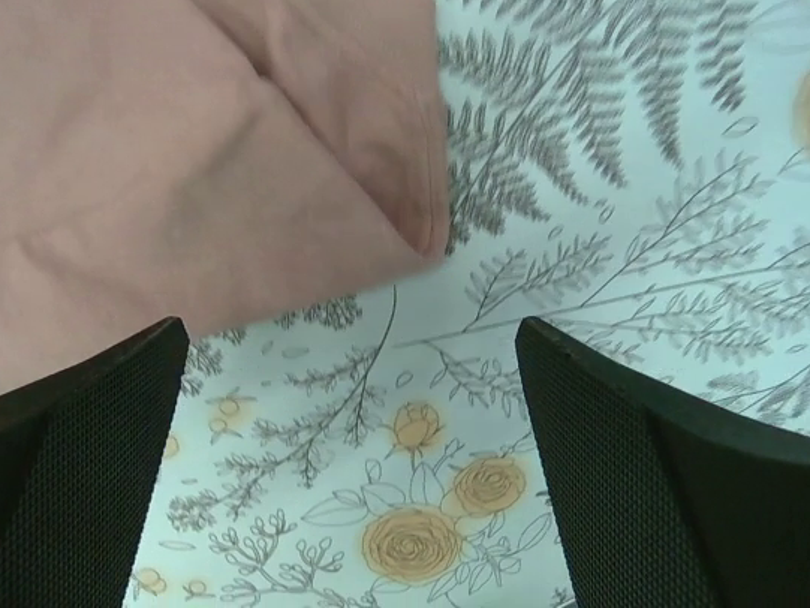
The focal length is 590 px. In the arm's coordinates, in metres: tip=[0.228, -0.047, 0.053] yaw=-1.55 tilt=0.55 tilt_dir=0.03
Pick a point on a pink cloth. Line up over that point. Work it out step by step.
Pink cloth: pixel (160, 99)
Where the gripper would land: (352, 269)
Error right in the image ~ -0.056 m
Error up in the image ~ 0.054 m
Image right, in the arm's axes = (cos(yaw), sin(yaw)) = (cos(-1.55), sin(-1.55)) = (0.021, -1.000)
Image up, in the arm's axes = (-sin(yaw), cos(yaw)) = (1.000, 0.021)
Move = error right * image right + error up * image up = -0.056 * (0.021, -1.000) + 0.054 * (1.000, 0.021) = (0.053, 0.057) m
Target = tip + move = (0.228, -0.047) + (0.053, 0.057) = (0.281, 0.010) m
Length of the move = sqrt(0.053**2 + 0.057**2) = 0.078 m
Lined up already (within 0.02 m)? 0.078 >= 0.02, so no
